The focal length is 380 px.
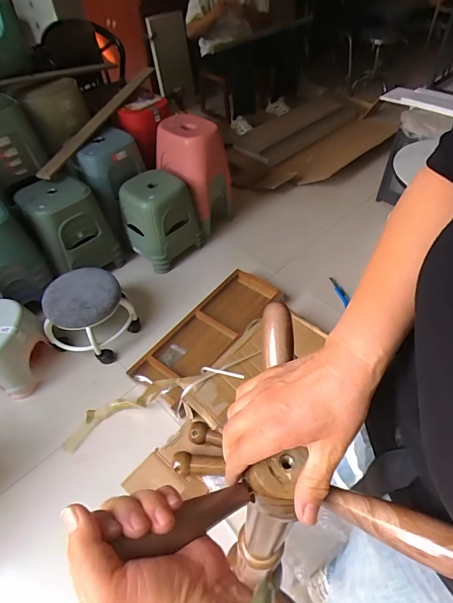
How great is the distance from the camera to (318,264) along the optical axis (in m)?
1.820

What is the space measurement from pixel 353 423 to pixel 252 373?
102.2 centimetres

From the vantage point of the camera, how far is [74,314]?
1329 millimetres

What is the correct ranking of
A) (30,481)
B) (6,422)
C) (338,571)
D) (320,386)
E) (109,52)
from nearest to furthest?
(320,386) → (338,571) → (30,481) → (6,422) → (109,52)

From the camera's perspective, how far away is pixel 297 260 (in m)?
1.869

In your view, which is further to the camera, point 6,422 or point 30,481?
point 6,422

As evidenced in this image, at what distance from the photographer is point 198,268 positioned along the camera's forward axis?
6.195ft

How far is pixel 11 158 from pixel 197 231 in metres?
0.832

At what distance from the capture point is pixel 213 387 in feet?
4.092

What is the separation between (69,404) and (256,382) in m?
1.196

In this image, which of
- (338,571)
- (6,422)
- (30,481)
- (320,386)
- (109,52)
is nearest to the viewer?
(320,386)

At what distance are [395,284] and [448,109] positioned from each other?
2317 mm

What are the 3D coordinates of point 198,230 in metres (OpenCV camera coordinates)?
(-0.135, -0.346, 1.836)

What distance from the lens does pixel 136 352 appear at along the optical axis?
5.111 feet

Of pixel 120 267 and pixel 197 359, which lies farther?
pixel 120 267

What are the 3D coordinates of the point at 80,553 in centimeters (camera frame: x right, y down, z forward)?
(-8.4, 14.6, 21.8)

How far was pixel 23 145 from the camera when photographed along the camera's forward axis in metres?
1.553

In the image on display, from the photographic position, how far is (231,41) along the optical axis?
245.1 cm

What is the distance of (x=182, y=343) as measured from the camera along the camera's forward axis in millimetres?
1458

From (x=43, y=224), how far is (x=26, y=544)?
1093 millimetres

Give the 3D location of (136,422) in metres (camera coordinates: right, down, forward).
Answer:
(-0.323, 0.432, 1.352)

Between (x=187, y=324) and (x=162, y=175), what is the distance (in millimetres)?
719

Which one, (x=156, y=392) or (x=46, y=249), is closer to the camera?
(x=156, y=392)
